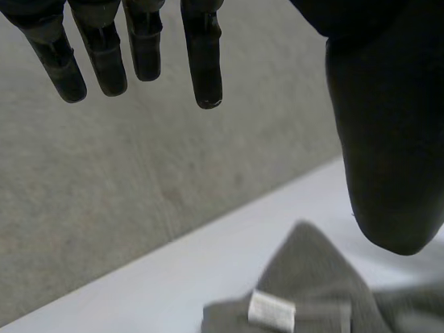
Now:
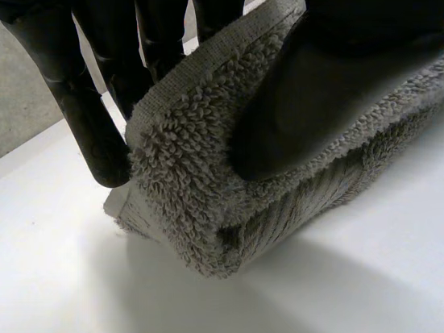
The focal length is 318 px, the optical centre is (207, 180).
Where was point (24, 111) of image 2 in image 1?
[100, 254]
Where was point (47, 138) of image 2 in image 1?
[115, 286]
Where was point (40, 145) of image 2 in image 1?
[108, 294]
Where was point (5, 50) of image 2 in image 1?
[101, 205]
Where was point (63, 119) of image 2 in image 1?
[130, 264]
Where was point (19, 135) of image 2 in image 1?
[91, 274]
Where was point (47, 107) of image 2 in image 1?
[119, 252]
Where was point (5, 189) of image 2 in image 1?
out of view
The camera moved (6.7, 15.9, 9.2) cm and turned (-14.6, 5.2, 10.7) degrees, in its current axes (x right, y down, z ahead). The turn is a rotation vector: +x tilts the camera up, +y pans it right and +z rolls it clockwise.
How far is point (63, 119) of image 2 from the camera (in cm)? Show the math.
Same point in image 1: (130, 264)
Lens distortion: small
With the camera's turn undone = (130, 264) rotated by (14.6, -5.2, -10.7) degrees = (112, 198)
Shift in y = 198 - 119 = 79 px
Pixels from centre = 198 - 180 = 18 px
Depth = (focal length × move down - pixels from centre × move ahead) / shift = (318 × 15.9 - 18 × 9.2) / 79 = (5056.2 - 165.6) / 79 = 4890.6 / 79 = 61.9 cm
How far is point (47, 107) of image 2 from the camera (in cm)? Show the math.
Same point in image 1: (119, 252)
Lens distortion: small
With the camera's turn undone = (119, 252) rotated by (14.6, -5.2, -10.7) degrees = (98, 189)
Shift in y = 189 - 107 = 82 px
Pixels from centre = 189 - 180 = 9 px
Depth = (focal length × move down - pixels from centre × move ahead) / shift = (318 × 15.9 - 9 × 9.2) / 82 = (5056.2 - 82.8) / 82 = 4973.4 / 82 = 60.7 cm
